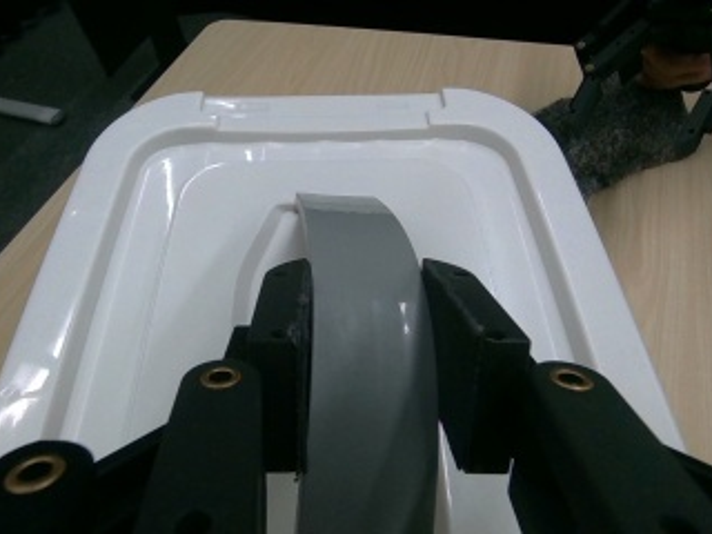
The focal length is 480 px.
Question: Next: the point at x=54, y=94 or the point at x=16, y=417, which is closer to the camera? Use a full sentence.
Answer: Comparing the point at x=54, y=94 and the point at x=16, y=417, the smaller distance from the camera belongs to the point at x=16, y=417.

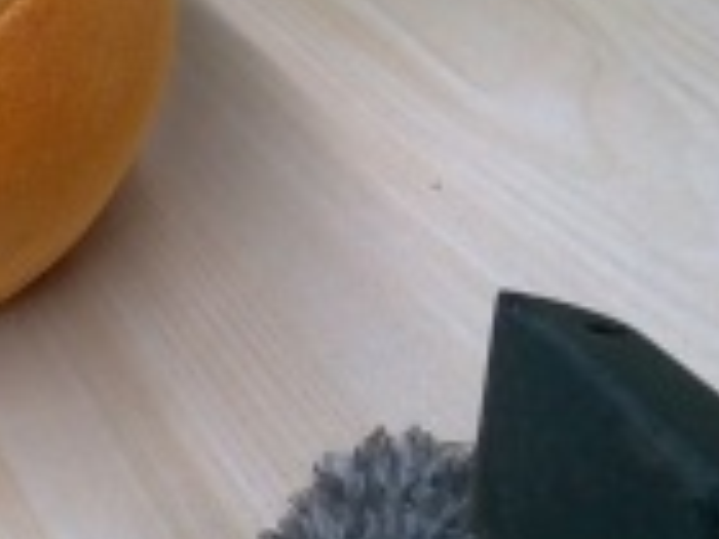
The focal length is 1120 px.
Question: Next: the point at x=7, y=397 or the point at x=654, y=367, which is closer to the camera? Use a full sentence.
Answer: Comparing the point at x=7, y=397 and the point at x=654, y=367, the smaller distance from the camera belongs to the point at x=654, y=367.

